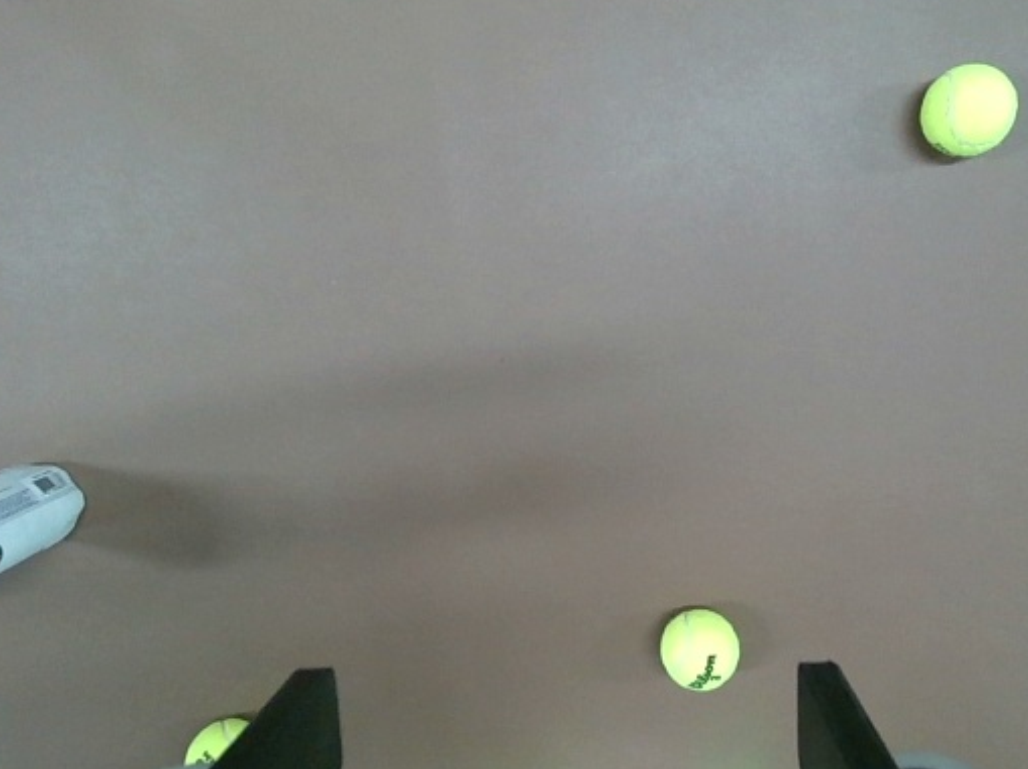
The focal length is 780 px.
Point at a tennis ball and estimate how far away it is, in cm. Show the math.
Pixel: (968, 105)
Edge pixels: (937, 78), (1001, 142)
Apparent size = √((1001 − 937)² + (142 − 78)²) = 91 px
True size ≈ 6.7 cm
Depth = focal length × true size / apparent size = 780 × 6.7 / 91 = 57.4 cm
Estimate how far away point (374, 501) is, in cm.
69.1
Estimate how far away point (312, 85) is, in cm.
61.6
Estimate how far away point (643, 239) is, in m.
0.64
